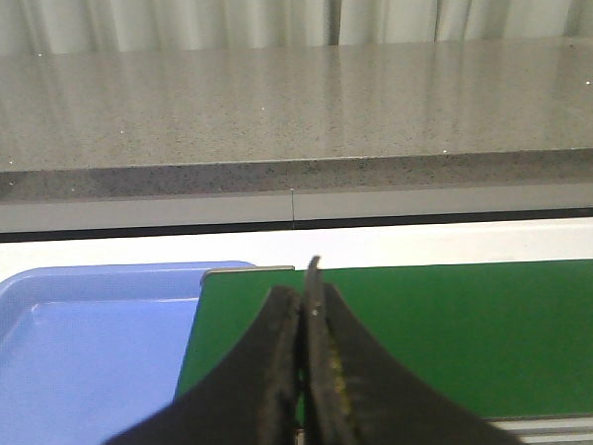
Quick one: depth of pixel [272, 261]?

54.6 centimetres

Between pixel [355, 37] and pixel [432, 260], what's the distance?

69.2 centimetres

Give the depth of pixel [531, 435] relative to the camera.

29.2 centimetres

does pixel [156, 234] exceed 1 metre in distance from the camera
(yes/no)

No

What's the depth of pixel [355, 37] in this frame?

105.7 centimetres

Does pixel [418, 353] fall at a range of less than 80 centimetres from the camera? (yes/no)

Yes

